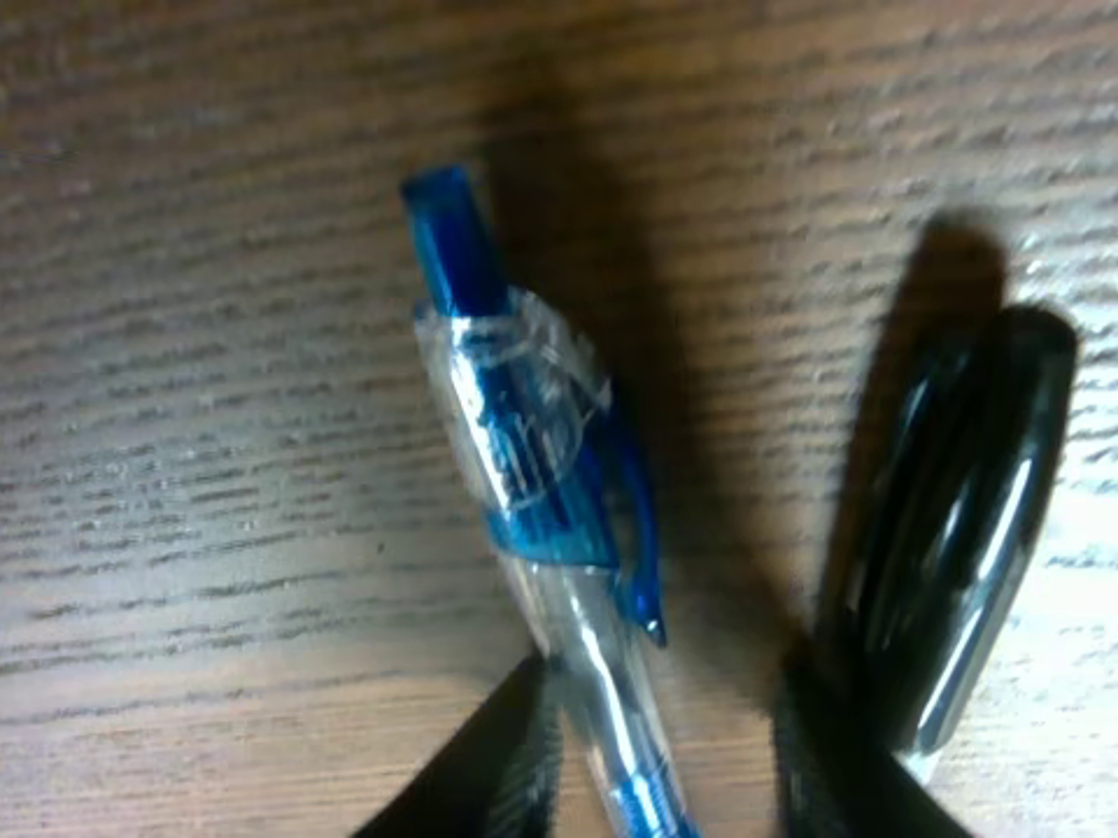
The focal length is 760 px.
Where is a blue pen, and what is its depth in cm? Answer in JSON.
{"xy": [539, 431], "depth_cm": 6.7}
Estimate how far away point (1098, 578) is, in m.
0.085
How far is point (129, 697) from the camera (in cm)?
10.3
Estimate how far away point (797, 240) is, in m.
0.064
